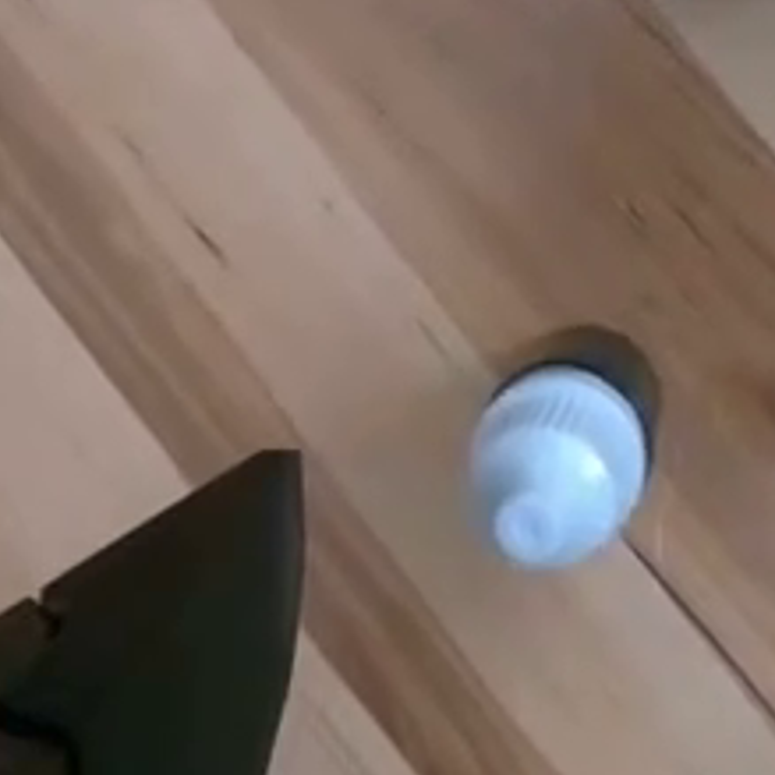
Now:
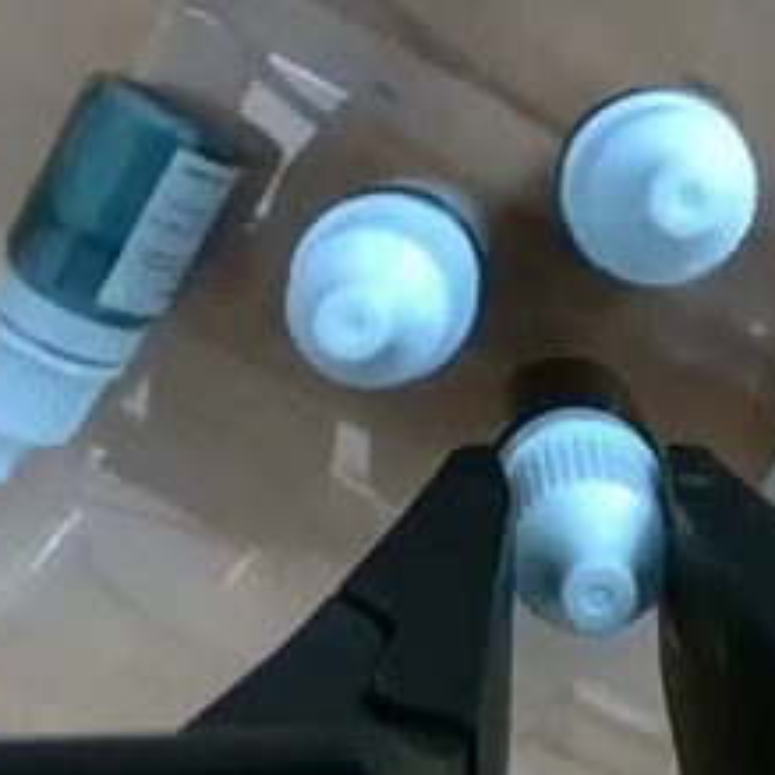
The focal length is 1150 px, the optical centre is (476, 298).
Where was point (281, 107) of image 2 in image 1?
out of view
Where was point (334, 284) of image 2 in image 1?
moved
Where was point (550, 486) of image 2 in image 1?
moved
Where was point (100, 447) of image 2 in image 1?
out of view
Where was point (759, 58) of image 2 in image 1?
out of view
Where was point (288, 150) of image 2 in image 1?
out of view
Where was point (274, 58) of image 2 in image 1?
out of view
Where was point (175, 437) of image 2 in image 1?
out of view
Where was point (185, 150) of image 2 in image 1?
out of view
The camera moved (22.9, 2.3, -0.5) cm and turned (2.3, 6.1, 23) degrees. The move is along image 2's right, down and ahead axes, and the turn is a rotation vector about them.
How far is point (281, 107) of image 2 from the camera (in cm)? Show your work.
Match in image 1: out of view, so can't triangulate
Estimated depth ~ 14.2 cm
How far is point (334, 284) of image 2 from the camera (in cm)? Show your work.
Match in image 1: it moved, so can't triangulate
Estimated depth ~ 9.7 cm
